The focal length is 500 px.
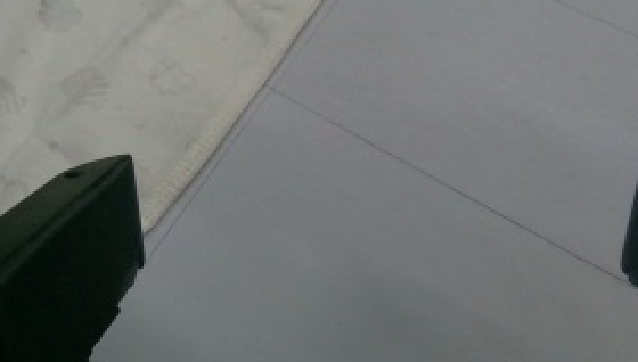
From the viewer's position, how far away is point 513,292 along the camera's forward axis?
159 mm

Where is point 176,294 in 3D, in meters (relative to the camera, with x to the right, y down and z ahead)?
(-0.046, 0.037, 0.164)

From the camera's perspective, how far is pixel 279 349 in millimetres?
158

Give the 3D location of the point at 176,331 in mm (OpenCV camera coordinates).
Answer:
(-45, 47, 161)

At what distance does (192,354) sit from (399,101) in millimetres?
111

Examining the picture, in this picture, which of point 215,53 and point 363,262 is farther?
point 215,53

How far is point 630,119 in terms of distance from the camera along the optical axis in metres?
0.175

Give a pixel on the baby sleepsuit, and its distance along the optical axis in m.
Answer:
(112,21), 0.193 m

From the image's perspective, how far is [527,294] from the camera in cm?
15.9

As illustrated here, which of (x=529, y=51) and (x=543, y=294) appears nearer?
(x=543, y=294)

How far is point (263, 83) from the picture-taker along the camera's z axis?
0.603 feet

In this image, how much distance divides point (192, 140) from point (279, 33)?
0.053m

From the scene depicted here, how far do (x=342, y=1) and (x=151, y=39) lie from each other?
0.077 metres

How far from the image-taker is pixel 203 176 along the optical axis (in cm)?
17.6

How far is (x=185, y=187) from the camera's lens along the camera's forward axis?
17.4 cm

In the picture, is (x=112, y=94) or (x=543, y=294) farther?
(x=112, y=94)

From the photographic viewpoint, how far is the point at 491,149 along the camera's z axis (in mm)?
174

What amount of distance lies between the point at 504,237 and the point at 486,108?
0.048 m
